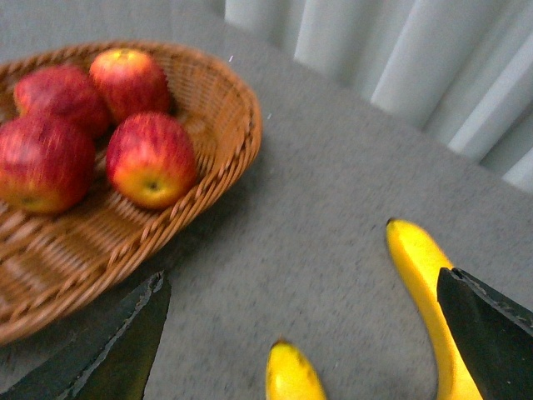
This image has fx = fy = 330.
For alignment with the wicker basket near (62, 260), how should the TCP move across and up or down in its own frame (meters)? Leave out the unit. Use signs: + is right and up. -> (-0.157, -0.085)
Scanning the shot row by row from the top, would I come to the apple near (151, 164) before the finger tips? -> yes
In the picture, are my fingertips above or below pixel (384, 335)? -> above
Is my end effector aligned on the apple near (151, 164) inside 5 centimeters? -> no
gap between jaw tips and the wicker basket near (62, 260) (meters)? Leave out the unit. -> 0.209
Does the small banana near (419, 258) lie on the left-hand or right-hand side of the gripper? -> right
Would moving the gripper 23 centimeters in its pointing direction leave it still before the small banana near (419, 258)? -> no
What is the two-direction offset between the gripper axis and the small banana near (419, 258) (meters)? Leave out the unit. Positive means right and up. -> (0.112, -0.099)
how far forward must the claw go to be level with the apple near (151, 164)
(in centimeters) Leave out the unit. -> 13.9
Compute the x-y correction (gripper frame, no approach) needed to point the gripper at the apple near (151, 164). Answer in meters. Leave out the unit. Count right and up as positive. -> (-0.090, -0.023)
